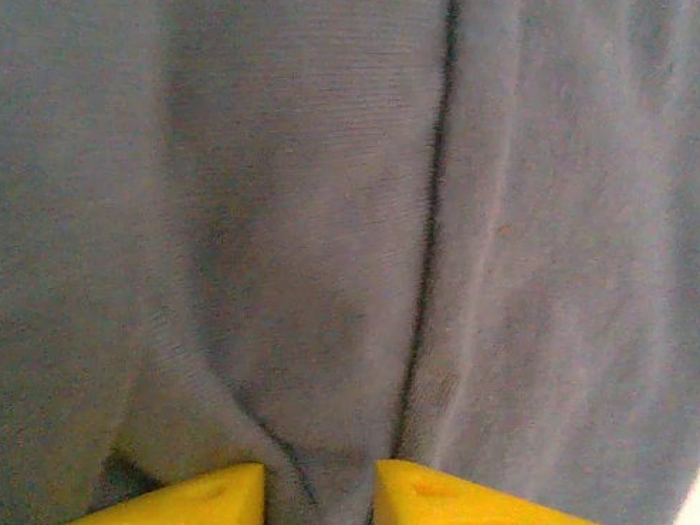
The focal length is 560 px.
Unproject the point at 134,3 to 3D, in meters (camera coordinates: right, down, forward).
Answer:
(-0.024, -0.029, 0.060)

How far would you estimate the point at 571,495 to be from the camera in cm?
15.1

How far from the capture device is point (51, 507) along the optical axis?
6.5cm

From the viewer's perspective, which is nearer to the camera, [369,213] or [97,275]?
[97,275]

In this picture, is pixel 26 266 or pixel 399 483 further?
pixel 399 483

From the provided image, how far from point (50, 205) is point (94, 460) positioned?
1.32 inches

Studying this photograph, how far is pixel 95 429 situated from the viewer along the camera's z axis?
0.222 ft

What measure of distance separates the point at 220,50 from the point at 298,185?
0.069ft

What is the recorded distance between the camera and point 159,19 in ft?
0.210

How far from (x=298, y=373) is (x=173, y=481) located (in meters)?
0.024

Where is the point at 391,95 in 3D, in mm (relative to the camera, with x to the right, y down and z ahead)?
(6, -26, 87)

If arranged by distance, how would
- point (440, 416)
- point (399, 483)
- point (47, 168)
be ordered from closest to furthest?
1. point (47, 168)
2. point (399, 483)
3. point (440, 416)

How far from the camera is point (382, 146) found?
0.088 metres

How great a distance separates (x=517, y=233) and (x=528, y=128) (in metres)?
0.020

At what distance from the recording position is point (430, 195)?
97 millimetres

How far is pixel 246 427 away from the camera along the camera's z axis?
8.1cm

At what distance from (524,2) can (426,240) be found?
4.7 cm

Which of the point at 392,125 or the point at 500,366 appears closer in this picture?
the point at 392,125

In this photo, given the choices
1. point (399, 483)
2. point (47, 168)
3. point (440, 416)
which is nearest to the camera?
point (47, 168)

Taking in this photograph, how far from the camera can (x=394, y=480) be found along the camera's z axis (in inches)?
3.16

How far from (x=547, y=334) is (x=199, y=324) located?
0.267 ft

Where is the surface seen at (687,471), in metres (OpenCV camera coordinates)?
(0.111, 0.069, 0.187)

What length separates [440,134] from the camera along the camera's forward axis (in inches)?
3.78
